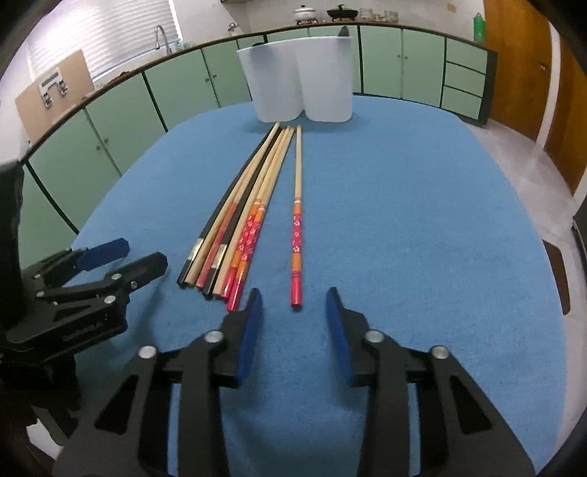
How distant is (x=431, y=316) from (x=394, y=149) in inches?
7.06

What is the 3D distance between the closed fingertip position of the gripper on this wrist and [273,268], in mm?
27

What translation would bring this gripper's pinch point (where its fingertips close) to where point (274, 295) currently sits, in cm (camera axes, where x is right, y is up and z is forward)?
(-1.3, 0.3, 0.2)

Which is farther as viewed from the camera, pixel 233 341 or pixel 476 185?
pixel 476 185

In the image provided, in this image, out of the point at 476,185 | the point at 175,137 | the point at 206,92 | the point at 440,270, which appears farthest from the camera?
the point at 206,92

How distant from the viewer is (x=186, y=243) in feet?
0.554

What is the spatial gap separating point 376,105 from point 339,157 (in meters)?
0.183

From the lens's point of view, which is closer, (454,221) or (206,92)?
(454,221)

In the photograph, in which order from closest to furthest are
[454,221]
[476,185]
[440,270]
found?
[440,270]
[454,221]
[476,185]

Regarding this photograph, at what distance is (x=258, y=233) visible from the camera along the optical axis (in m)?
0.161

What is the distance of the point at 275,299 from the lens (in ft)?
0.426

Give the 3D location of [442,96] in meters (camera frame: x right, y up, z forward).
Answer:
(1.240, 1.202, 1.290)

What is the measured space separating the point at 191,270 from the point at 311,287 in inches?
3.32

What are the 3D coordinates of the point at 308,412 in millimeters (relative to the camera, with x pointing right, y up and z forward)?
(7, -85, 87)

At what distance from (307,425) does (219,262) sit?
0.115 m

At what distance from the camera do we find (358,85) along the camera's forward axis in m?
1.626

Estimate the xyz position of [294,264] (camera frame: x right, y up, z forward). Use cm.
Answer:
(0.0, -1.5, 13.8)

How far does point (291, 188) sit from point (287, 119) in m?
0.161

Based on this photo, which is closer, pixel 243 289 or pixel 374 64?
pixel 243 289

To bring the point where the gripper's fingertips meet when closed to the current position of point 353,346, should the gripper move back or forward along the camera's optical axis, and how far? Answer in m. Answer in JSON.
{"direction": "back", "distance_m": 0.055}

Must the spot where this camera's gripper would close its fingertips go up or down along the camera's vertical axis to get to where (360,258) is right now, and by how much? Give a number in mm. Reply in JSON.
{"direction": "up", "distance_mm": 25}

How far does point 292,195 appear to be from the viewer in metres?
0.184

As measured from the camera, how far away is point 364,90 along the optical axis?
5.381 ft

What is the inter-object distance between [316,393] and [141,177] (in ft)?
1.135

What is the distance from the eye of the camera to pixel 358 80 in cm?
157.9

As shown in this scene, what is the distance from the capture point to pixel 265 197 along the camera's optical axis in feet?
0.596

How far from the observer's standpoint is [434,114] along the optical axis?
0.276 meters
